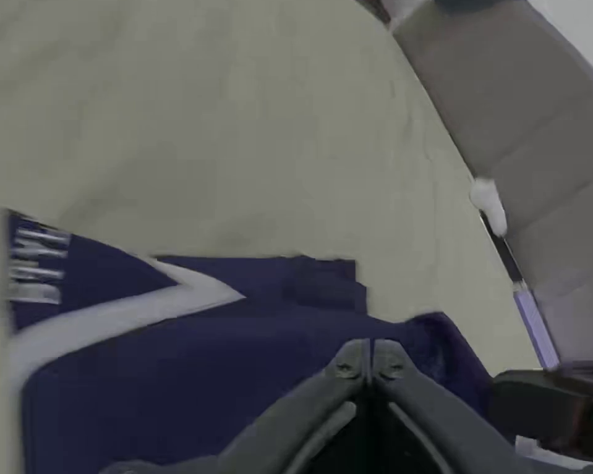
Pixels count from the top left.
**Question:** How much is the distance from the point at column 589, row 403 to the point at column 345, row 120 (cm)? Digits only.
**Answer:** 43.8

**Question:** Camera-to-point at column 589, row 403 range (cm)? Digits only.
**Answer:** 12.0

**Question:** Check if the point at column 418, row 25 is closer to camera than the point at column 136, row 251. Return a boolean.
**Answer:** False

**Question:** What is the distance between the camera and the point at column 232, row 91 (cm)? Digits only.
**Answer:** 35.5

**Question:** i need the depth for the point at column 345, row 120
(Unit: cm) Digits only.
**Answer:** 47.0

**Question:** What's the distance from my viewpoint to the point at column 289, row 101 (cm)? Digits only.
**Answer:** 41.1

